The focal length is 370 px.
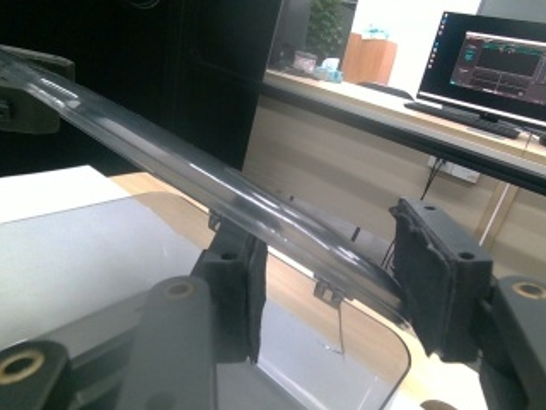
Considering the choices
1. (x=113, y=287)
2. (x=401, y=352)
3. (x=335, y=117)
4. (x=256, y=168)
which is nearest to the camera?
(x=401, y=352)

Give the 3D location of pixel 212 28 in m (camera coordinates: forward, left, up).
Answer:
(1.315, 0.211, 0.622)

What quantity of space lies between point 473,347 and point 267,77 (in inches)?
61.00

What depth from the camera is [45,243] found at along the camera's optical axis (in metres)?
0.26

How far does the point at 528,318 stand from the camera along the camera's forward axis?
57 millimetres

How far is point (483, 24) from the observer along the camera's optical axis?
1363 mm

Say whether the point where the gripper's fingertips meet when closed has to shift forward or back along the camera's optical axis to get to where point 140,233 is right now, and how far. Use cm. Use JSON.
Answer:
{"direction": "forward", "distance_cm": 20.3}

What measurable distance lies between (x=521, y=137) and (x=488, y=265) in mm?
1510

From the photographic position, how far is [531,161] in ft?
3.50

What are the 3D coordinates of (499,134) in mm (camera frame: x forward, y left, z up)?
(1279, -817, 256)

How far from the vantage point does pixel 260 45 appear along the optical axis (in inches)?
48.04

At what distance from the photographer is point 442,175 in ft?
4.08

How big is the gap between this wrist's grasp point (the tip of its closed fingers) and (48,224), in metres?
0.22

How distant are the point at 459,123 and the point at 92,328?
4.604 feet

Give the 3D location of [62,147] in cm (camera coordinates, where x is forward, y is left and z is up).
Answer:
(126.8, 69.3, 18.9)

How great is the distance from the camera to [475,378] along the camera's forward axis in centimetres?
34.0

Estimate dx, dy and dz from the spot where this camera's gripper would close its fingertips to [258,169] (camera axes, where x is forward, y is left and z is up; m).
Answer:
(1.665, 0.082, 0.173)

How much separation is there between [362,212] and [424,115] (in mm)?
440

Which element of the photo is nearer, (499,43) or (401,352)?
(401,352)

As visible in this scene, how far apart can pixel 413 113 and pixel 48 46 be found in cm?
118.2

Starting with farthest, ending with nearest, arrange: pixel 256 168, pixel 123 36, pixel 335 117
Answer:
1. pixel 256 168
2. pixel 123 36
3. pixel 335 117

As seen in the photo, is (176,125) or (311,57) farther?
(311,57)

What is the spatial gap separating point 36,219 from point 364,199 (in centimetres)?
132.2

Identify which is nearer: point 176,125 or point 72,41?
point 72,41

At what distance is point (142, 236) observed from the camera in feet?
1.04

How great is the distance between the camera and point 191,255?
1.057 feet

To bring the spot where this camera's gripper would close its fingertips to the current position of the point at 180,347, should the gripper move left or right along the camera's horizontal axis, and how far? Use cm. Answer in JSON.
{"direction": "left", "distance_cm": 3.0}
